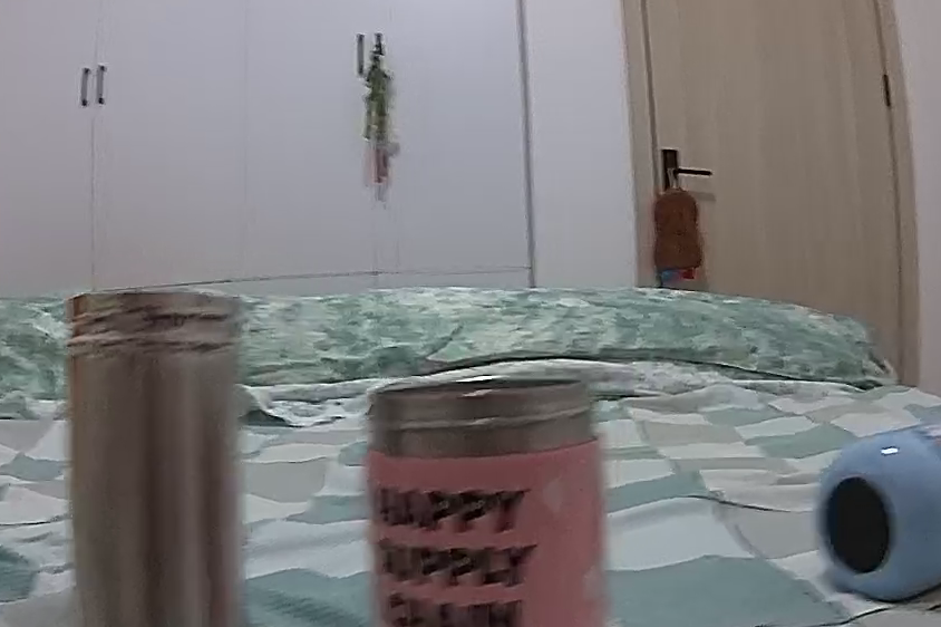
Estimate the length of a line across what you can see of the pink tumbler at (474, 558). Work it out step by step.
True span ≈ 7.3 cm
Edge pixels: (373, 565), (602, 551)
Apparent span = √((602 - 373)² + (565 - 551)²) = 229 px
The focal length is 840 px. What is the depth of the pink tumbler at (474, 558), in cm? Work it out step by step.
Distance = focal length · true span / apparent span = 840 · 7.3 / 229 = 26.8 cm
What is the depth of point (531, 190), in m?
2.270
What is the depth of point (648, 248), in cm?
229.2
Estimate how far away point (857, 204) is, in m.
2.281
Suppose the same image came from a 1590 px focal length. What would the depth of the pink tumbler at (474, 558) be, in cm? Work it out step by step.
Distance = focal length · true span / apparent span = 1590 · 7.3 / 229 = 50.7 cm
